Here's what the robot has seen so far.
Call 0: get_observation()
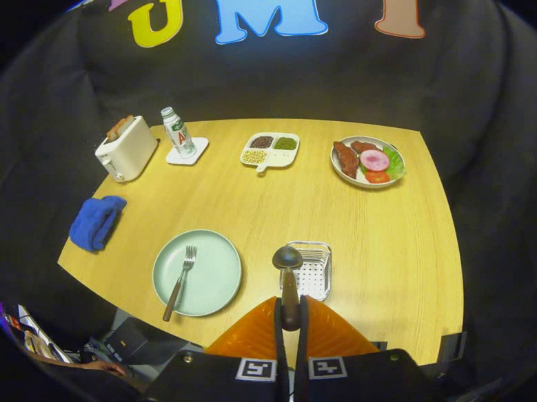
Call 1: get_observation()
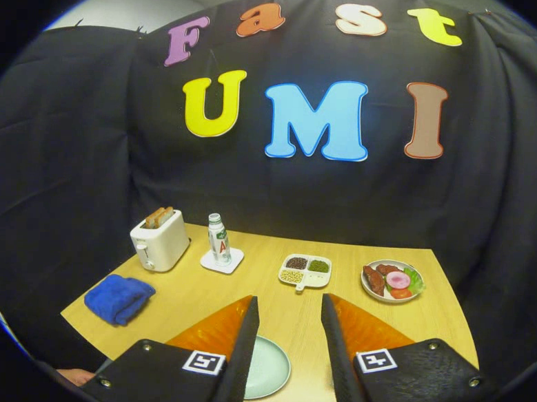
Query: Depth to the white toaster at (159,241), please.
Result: The camera is separated from the white toaster at (159,241) by 64.9 cm.
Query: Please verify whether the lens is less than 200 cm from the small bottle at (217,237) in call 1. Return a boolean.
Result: True
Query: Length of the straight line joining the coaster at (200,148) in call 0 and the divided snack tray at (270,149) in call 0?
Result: The actual distance between the coaster at (200,148) in call 0 and the divided snack tray at (270,149) in call 0 is close to 24.4 cm.
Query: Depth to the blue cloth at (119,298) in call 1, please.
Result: The blue cloth at (119,298) in call 1 lies at roughly 44.7 cm from the camera.
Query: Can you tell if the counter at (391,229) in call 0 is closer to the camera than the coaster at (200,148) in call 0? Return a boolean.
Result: True
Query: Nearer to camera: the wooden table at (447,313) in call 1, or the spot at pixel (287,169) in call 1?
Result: Measured from the camera, the closer of the wooden table at (447,313) in call 1 and the spot at pixel (287,169) in call 1 is the wooden table at (447,313) in call 1.
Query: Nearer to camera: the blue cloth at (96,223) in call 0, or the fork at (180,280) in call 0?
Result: Measured from the camera, the closer of the blue cloth at (96,223) in call 0 and the fork at (180,280) in call 0 is the fork.
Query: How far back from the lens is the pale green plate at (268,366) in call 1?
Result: Along the camera's viewing axis, the pale green plate at (268,366) in call 1 is 33.4 cm out.
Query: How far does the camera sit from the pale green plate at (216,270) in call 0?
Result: The estimated depth of the pale green plate at (216,270) in call 0 from the camera is 42.0 cm.
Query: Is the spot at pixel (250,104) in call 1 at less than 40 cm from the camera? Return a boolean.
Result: False
